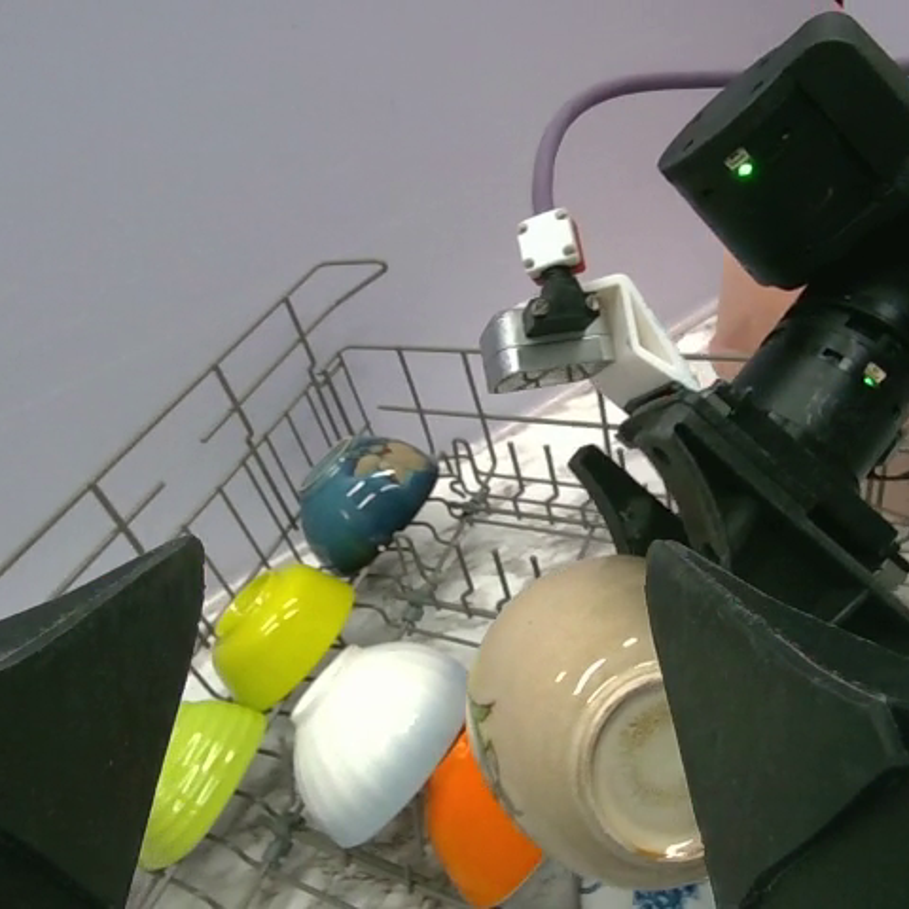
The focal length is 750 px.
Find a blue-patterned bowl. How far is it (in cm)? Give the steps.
Position in the image: (368, 487)
Endpoints: (311, 544), (410, 445)
Apparent span = √((410 − 311)² + (544 − 445)²) = 140 px
True span ≈ 10.8 cm
Distance = focal length × true span / apparent span = 750 × 10.8 / 140 = 57.9 cm
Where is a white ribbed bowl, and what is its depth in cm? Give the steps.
Position in the image: (377, 718)
Endpoints: (308, 819), (427, 648)
Apparent span = √((427 − 308)² + (819 − 648)²) = 208 px
True span ≈ 10.8 cm
Distance = focal length × true span / apparent span = 750 × 10.8 / 208 = 38.9 cm
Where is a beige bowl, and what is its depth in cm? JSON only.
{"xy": [570, 730], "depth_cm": 22.6}
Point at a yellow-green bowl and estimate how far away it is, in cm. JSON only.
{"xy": [216, 733], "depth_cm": 44.1}
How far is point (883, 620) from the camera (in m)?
0.222
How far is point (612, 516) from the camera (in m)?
0.278
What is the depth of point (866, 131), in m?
0.227
